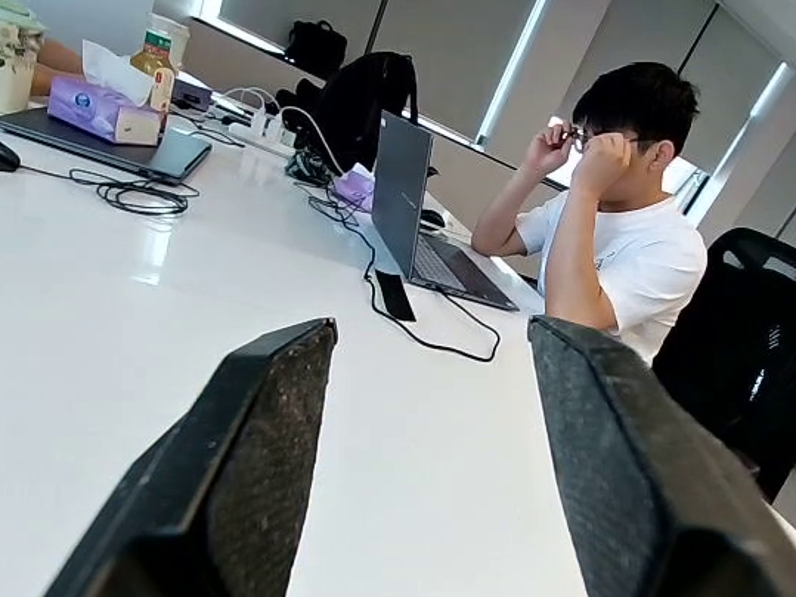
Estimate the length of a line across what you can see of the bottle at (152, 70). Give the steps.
True size ≈ 13.4 cm
Endpoints: (147, 31), (159, 110)
Apparent size = √((159 - 147)² + (110 - 31)²) = 80 px
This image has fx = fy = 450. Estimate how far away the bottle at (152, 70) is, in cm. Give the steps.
Distance = focal length × true size / apparent size = 450 × 13.4 / 80 = 75.4 cm
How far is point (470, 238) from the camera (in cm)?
116.8
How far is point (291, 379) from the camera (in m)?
0.078
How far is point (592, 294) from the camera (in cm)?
77.9
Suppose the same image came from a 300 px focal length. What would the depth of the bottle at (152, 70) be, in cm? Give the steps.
Distance = focal length × true size / apparent size = 300 × 13.4 / 80 = 50.2 cm
